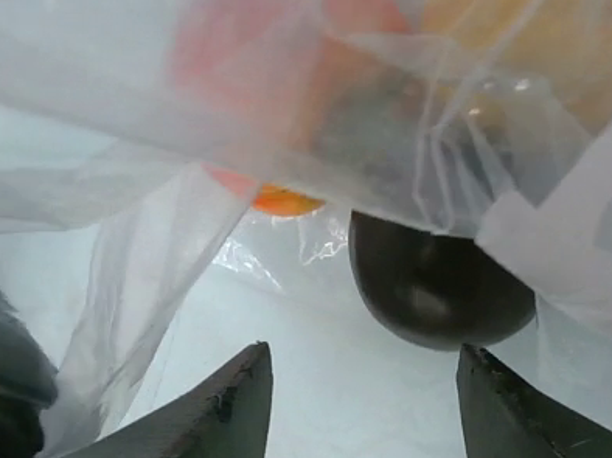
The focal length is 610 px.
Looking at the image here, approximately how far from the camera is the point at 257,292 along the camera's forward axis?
0.923ft

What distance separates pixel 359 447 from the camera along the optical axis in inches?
9.76

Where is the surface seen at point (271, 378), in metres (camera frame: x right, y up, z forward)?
(-0.009, -0.036, 0.148)

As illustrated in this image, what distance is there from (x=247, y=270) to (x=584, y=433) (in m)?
0.212

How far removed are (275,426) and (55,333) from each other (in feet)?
0.526

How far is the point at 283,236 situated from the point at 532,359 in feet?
0.393

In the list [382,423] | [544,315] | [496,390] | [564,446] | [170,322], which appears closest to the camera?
[564,446]

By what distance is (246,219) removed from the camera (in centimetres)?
28.5

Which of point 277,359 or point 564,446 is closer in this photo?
point 564,446

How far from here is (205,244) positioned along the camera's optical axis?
0.948ft

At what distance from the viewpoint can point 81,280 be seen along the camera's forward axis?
0.348 metres

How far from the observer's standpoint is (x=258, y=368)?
0.130 metres

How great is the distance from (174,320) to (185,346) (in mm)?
14

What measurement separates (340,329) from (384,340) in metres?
0.021

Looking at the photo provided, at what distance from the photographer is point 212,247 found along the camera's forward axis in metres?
0.287

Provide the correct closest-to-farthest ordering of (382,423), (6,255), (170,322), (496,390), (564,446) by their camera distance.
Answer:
(564,446), (496,390), (382,423), (170,322), (6,255)

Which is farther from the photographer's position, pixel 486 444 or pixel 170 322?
pixel 170 322

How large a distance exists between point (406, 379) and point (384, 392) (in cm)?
1.2

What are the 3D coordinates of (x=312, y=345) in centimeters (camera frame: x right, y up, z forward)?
(0.3, -5.1, 26.3)

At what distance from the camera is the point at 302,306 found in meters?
0.267

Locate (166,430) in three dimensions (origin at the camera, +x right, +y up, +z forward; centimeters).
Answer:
(-2.1, -3.1, 9.2)

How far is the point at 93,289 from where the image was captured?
334mm

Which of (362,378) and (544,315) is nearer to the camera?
(544,315)
